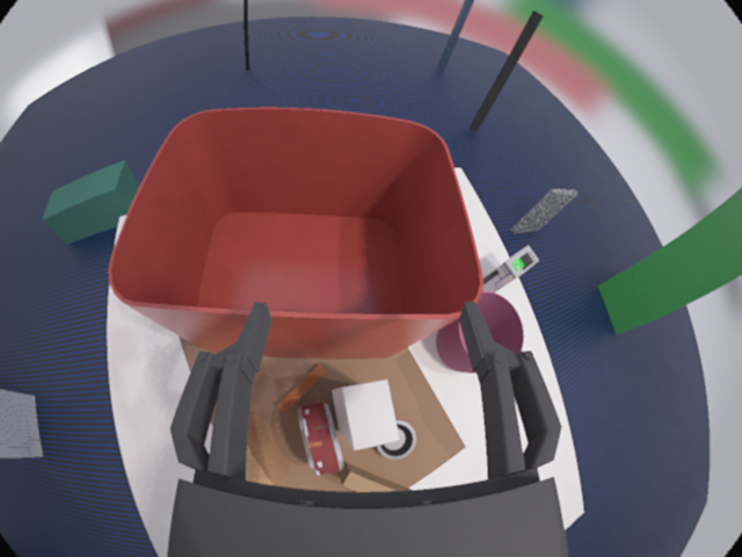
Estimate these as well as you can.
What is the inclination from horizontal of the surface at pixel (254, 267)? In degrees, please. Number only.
0

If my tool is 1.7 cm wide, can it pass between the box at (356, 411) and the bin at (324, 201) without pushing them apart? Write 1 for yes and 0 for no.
1

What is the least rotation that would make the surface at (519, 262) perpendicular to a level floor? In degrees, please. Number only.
90

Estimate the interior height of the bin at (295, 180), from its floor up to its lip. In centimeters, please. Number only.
20.0

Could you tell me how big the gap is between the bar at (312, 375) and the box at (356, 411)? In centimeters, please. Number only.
2.2

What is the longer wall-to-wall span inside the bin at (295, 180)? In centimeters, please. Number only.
30.5

